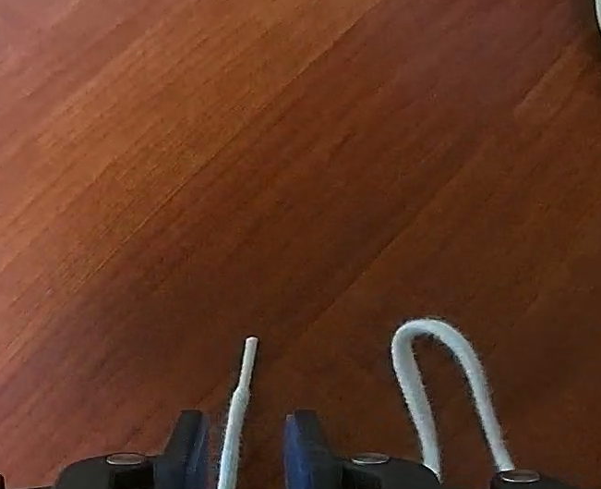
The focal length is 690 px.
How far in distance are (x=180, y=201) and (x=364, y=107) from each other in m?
0.063

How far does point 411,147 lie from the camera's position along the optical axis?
0.668 ft

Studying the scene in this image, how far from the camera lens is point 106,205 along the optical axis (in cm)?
21.1

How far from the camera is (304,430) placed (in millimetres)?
127

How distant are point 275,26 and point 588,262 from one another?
12.7 cm

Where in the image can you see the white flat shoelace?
(225, 488)

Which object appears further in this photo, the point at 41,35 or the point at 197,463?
the point at 41,35

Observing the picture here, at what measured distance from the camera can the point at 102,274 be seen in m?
0.203

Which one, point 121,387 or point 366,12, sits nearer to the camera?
point 121,387

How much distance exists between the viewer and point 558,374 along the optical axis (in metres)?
0.174

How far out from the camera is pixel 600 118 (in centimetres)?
19.8

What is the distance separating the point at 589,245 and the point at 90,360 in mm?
148

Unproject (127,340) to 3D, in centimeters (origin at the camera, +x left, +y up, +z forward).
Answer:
(5.0, -2.8, 19.4)

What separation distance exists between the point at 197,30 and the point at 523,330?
0.146 meters

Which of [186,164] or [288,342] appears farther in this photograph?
[186,164]

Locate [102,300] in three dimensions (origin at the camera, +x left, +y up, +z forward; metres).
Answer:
(0.059, -0.017, 0.200)

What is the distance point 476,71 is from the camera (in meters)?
0.210

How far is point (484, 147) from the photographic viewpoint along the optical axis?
0.657 feet
